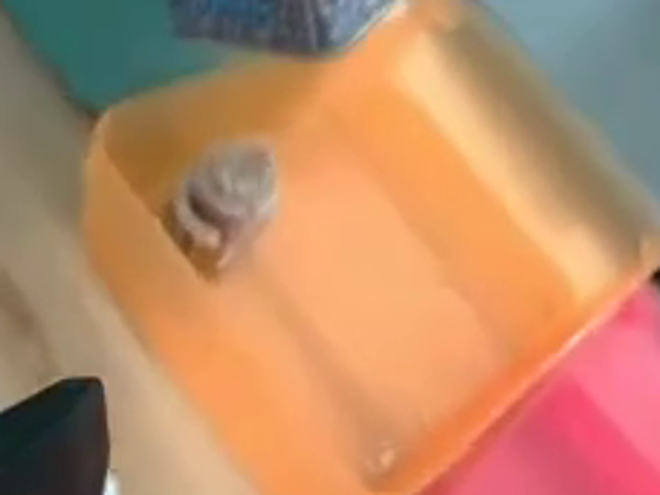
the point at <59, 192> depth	16 inches
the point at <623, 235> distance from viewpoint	20 inches
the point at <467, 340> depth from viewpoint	19 inches
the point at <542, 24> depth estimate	91 inches
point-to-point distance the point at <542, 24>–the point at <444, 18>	75 inches
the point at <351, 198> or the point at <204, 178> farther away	The point at <351, 198>
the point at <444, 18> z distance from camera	20 inches
